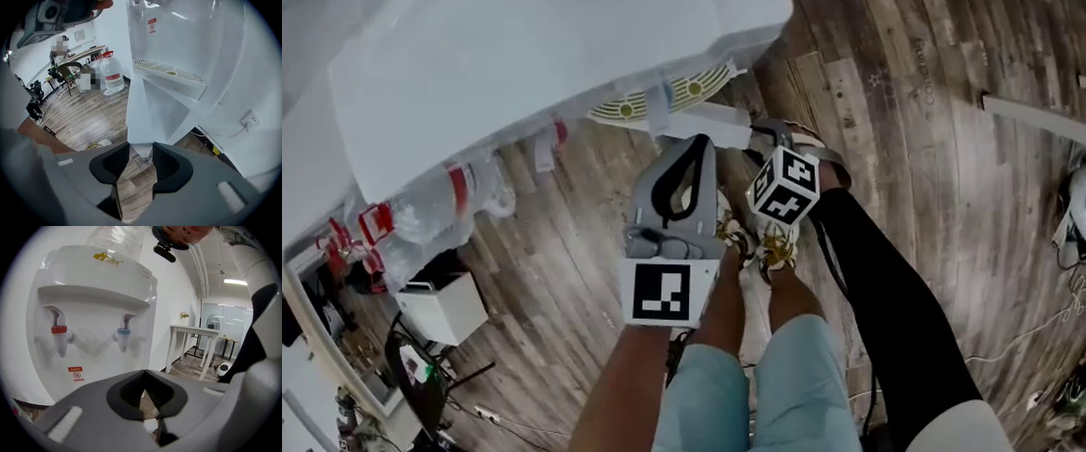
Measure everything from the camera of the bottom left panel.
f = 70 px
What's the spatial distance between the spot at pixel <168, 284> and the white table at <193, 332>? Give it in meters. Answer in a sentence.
A straight line from the spot at pixel <168, 284> to the white table at <193, 332> would be 0.673 meters long.
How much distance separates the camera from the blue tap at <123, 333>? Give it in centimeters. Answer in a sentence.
The blue tap at <123, 333> sits 11.4 centimeters from the camera.
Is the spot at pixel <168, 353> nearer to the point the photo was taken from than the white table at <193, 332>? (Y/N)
N
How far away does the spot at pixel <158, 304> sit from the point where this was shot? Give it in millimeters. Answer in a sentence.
The spot at pixel <158, 304> is at a depth of 611 millimeters.
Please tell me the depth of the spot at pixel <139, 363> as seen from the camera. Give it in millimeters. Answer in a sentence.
Looking through the camera, the spot at pixel <139, 363> is about 191 millimeters away.
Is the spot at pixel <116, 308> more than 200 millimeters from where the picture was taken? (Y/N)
N
